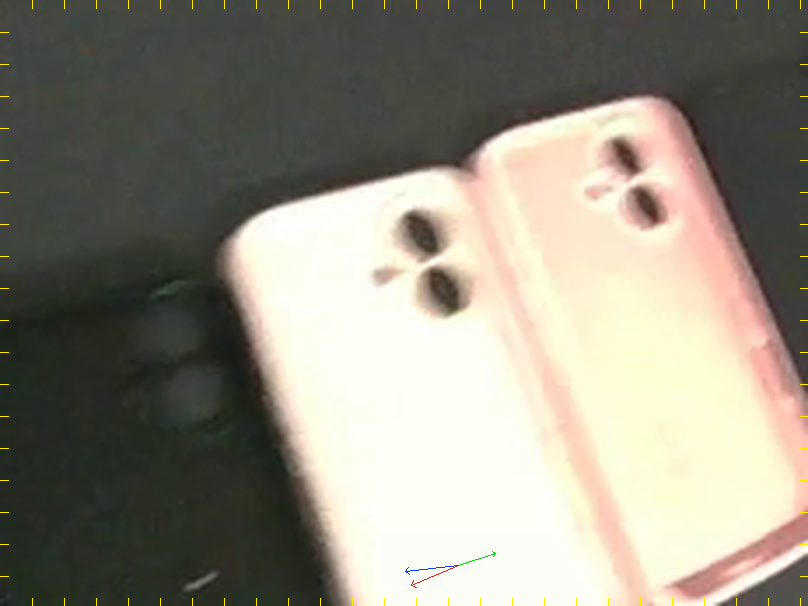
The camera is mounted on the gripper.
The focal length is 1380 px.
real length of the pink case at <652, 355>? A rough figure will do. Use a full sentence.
The physical length of the pink case at <652, 355> comes to roughly 153 mm.
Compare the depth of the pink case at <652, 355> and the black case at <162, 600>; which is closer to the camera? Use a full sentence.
From the camera's viewpoint, the closer of the pink case at <652, 355> and the black case at <162, 600> is the black case.
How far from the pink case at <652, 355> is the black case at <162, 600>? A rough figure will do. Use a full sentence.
The straight-line distance between the black case at <162, 600> and the pink case at <652, 355> is 160 mm.
